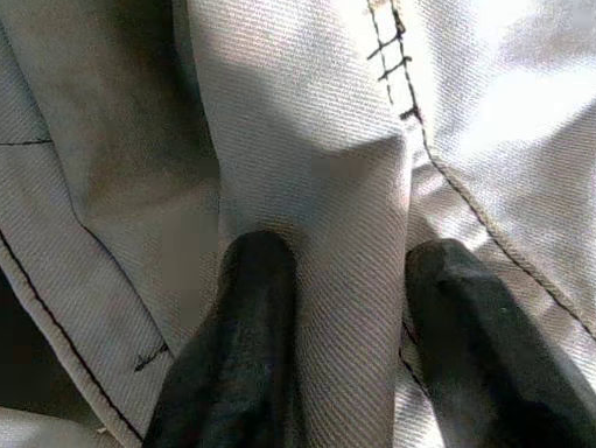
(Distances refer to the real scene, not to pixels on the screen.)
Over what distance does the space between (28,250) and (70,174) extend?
20 millimetres

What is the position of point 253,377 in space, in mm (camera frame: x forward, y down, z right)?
(60, 20, -6)

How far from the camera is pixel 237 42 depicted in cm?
8.6

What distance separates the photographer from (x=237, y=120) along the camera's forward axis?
9.2 cm

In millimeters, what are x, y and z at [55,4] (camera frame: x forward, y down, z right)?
(102, -47, -52)

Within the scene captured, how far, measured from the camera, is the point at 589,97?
0.342 ft

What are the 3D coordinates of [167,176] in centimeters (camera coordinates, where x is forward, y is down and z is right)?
(10.7, -1.1, -3.0)

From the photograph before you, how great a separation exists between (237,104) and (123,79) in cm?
3.3

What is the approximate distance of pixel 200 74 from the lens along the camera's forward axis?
0.09 m

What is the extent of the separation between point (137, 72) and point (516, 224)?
9.0 centimetres

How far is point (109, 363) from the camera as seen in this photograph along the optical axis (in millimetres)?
88

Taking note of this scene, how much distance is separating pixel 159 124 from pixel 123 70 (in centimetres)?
1.4

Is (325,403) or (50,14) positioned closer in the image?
(325,403)

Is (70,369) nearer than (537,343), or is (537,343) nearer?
(537,343)

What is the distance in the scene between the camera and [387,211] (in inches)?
3.37

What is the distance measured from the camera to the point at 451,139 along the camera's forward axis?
0.10 metres

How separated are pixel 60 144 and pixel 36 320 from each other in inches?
1.42

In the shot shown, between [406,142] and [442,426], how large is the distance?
0.05 metres

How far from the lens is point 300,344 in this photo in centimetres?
8.0

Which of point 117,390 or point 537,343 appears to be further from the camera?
point 117,390

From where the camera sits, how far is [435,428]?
8.3cm
